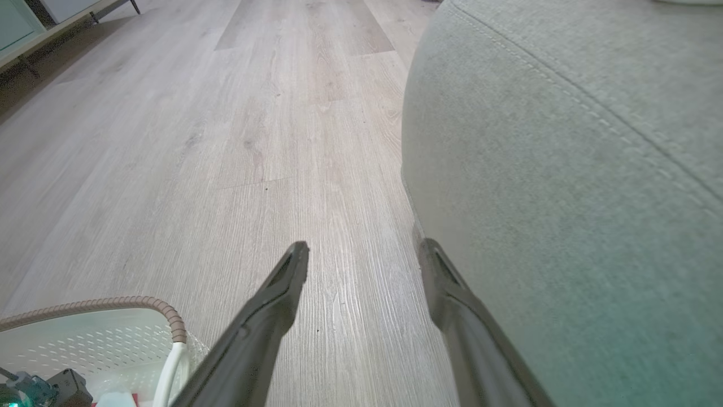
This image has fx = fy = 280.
Relative to the camera, the point at (409,351) sits at a depth of 38.2 cm.
Relative to the camera, the point at (471,219) sits at a depth of 21.1 cm.
Relative to the camera, the point at (547,172) sits at a depth of 14.4 cm.
Relative to the camera, the point at (86,308) sits at a depth of 29.6 cm.
